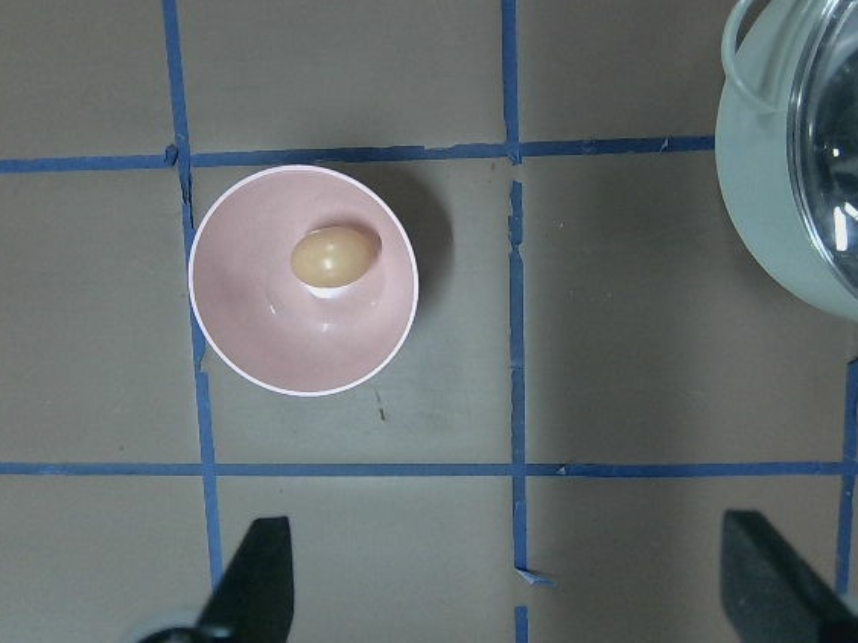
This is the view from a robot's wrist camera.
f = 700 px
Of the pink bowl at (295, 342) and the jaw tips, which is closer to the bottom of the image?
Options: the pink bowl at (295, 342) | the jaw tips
the jaw tips
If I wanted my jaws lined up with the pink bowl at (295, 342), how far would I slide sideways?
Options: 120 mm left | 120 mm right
120 mm left
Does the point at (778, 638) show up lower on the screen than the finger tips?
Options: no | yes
yes
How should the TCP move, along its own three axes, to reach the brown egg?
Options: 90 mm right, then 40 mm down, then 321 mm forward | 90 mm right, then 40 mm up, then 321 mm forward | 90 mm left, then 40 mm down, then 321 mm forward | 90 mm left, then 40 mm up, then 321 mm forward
90 mm left, then 40 mm up, then 321 mm forward
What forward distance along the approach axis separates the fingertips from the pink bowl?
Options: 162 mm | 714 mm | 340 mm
340 mm
